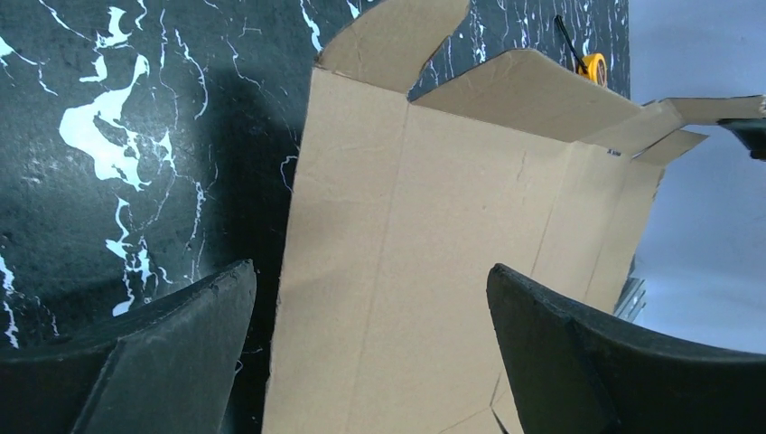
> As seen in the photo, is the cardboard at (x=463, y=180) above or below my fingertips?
Above.
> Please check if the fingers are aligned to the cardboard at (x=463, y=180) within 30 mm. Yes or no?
No.
